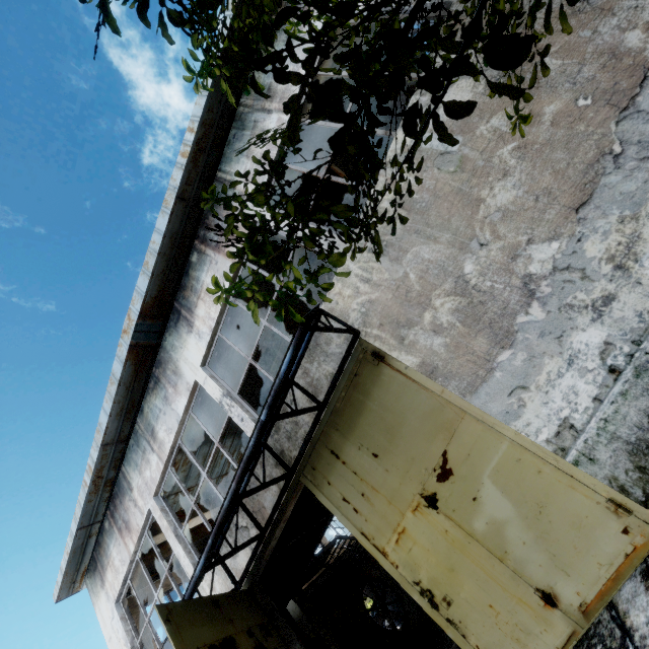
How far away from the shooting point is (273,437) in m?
6.38

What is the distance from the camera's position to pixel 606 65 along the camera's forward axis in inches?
147

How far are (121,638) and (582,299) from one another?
45.8 feet

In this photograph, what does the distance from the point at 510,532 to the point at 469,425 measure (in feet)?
4.29

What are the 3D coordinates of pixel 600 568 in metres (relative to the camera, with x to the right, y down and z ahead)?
(2.96, 2.61, 3.48)

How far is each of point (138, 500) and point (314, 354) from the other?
756cm

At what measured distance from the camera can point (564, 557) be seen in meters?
3.66

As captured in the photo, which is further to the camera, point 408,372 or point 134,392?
point 134,392

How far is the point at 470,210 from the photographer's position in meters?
4.50

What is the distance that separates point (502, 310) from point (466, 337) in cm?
55

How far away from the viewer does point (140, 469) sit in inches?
365

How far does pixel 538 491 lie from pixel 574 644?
158 centimetres

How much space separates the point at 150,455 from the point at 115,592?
15.3ft

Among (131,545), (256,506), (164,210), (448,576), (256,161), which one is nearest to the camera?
(256,161)

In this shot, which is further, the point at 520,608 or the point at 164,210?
the point at 164,210

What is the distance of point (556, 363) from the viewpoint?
3.84 m

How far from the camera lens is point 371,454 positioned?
5.11 m

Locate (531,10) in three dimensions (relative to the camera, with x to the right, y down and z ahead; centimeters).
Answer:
(154, -234, 242)

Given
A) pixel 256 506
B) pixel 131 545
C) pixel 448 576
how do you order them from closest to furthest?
pixel 448 576, pixel 256 506, pixel 131 545

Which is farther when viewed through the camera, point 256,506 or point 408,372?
point 256,506

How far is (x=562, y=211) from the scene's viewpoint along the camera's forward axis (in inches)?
153

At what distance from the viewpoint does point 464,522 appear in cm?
427

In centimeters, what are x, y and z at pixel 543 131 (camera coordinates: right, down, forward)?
(273, -242, 406)
